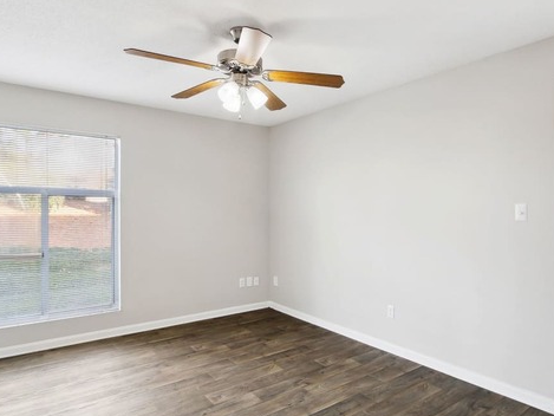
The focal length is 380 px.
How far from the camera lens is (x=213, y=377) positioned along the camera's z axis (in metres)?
3.05

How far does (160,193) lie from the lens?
171 inches

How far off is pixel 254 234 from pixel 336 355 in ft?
6.85

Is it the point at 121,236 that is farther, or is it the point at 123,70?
the point at 121,236

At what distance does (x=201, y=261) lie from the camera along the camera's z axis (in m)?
4.62

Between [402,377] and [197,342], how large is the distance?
2014 millimetres

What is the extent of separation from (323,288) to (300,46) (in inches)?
105

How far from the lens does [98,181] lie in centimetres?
411

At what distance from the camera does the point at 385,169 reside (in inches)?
137

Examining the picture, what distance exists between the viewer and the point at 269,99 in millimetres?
2751

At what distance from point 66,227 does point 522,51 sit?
4.25 m

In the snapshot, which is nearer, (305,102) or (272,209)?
(305,102)

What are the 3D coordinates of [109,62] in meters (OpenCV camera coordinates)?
(-1.27, -1.12, 2.99)

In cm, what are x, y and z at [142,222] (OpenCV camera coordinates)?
(-145, 16, 426)

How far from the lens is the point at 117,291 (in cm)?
416

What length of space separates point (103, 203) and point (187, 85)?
1.59 m

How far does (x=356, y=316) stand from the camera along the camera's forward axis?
150 inches

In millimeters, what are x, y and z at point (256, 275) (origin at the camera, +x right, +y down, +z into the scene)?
(-250, 903, 5050)

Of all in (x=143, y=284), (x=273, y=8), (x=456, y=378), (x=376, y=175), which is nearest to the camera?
(x=273, y=8)

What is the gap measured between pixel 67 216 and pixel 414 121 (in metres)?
3.46

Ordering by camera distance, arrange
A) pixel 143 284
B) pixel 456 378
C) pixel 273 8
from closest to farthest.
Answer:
pixel 273 8
pixel 456 378
pixel 143 284

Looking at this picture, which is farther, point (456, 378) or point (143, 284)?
point (143, 284)

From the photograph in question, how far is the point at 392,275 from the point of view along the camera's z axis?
11.2 feet
